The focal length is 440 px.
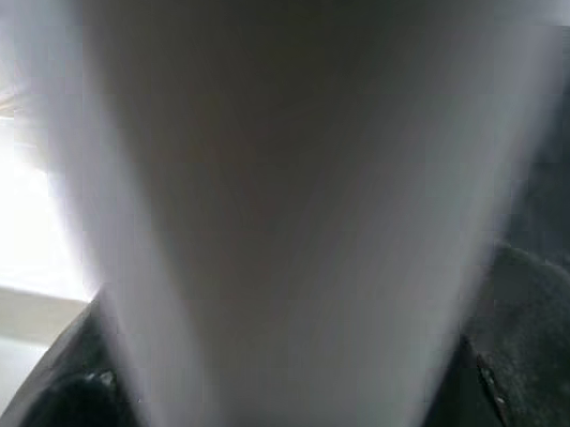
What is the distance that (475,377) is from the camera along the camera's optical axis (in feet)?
0.216

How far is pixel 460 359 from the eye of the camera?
69 millimetres

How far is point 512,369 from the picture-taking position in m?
0.060

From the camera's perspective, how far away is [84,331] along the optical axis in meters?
0.070

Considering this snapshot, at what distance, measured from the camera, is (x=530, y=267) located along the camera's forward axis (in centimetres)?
7.1

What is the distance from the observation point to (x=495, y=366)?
6.2cm

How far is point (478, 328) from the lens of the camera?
0.069 meters

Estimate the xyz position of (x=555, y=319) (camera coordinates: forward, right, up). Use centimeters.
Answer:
(6.4, 4.0, -1.6)

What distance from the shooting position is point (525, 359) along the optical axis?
2.36 inches

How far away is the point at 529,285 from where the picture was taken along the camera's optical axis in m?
0.068
